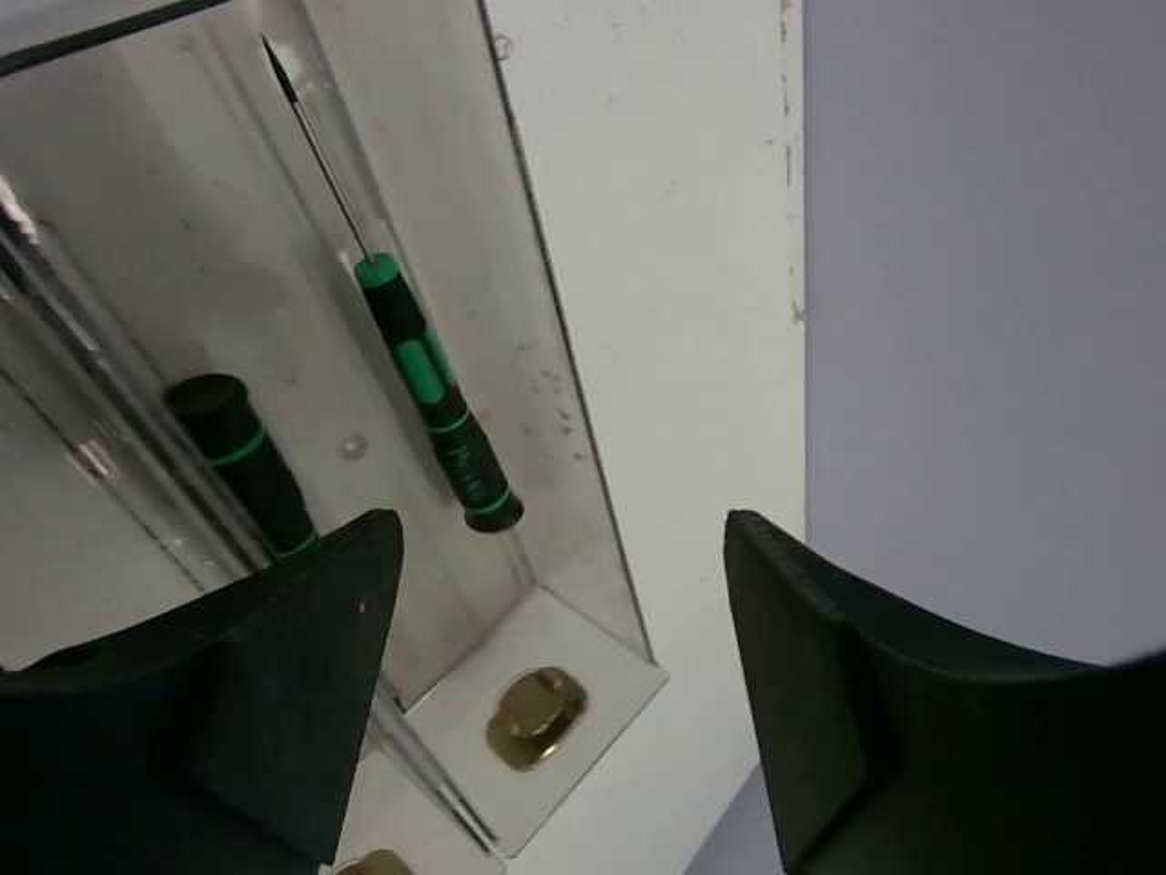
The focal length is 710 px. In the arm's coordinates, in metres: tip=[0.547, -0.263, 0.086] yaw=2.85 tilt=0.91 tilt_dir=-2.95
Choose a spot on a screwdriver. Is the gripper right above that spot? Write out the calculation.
Screwdriver: at (463, 451)
Where the gripper would land: (355, 418)
Offset right in the picture ≈ 0.021 m
Offset up in the picture ≈ -0.012 m
Picture right, in the arm's axes = (cos(yaw), sin(yaw)) = (cos(2.85), sin(2.85)) = (-0.958, 0.287)
Picture up, in the arm's axes = (-sin(yaw), cos(yaw)) = (-0.287, -0.958)
Move = offset right · picture right + offset up · picture up = 0.021 · (-0.958, 0.287) + (-0.012) · (-0.287, -0.958) = (-0.017, 0.018) m
Target = tip + move = (0.547, -0.263) + (-0.017, 0.018) = (0.530, -0.245) m
Length of the move = √((-0.017)² + 0.018²) = 0.025 m
Lined up (within 0.02 m)? 0.025 ≥ 0.02, so no
